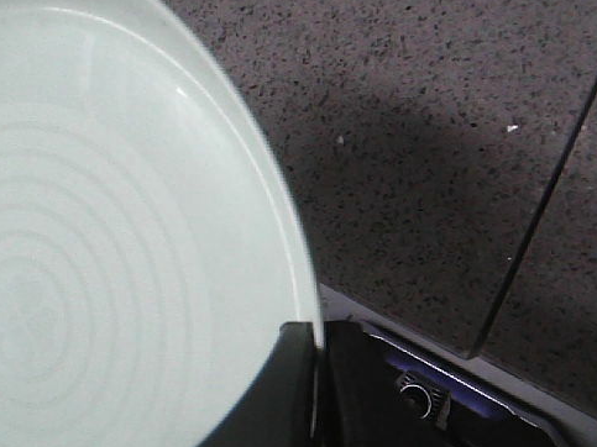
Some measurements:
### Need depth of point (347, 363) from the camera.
About 98 millimetres

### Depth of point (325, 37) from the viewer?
About 278 millimetres

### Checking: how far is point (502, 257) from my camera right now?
About 232 millimetres

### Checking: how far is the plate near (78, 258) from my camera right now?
About 157 millimetres

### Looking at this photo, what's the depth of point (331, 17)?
About 279 millimetres

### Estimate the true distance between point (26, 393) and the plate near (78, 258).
About 39 millimetres

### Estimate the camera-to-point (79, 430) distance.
About 159 millimetres

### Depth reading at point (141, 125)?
About 148 millimetres

